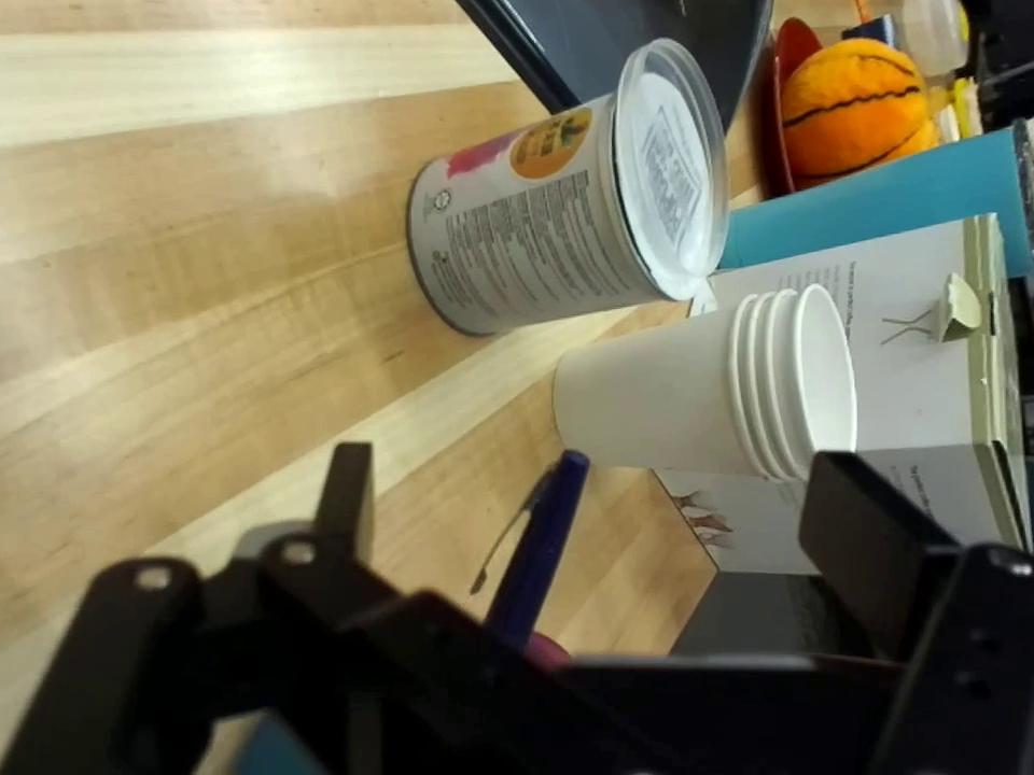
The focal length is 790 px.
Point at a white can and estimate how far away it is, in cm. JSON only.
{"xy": [570, 213], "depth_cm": 25.0}
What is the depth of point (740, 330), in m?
0.304
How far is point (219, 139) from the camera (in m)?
0.238
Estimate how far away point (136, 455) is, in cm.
20.7
